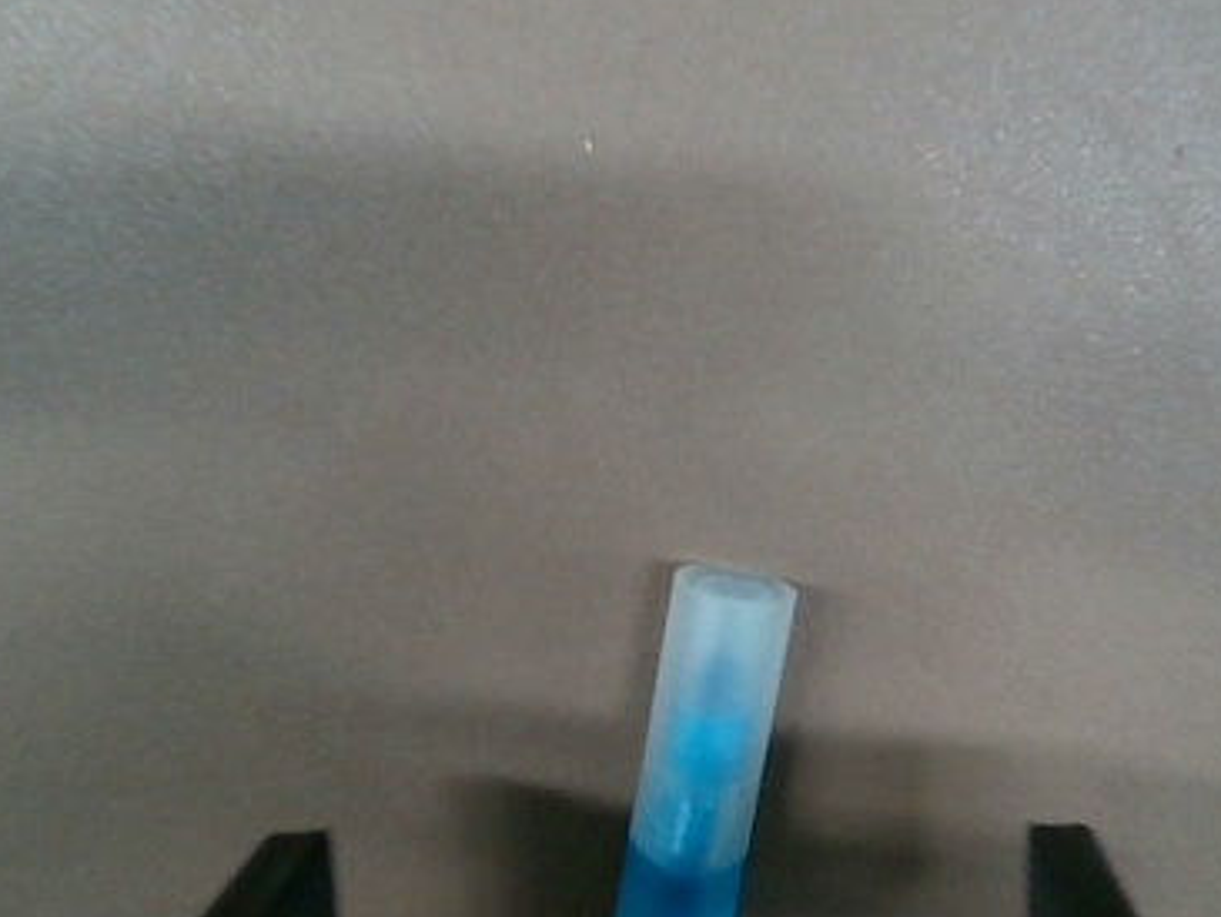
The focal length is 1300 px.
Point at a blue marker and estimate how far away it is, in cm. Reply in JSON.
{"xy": [687, 891], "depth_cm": 15.9}
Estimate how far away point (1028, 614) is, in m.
0.164
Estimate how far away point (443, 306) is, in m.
0.160
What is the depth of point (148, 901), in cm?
17.0
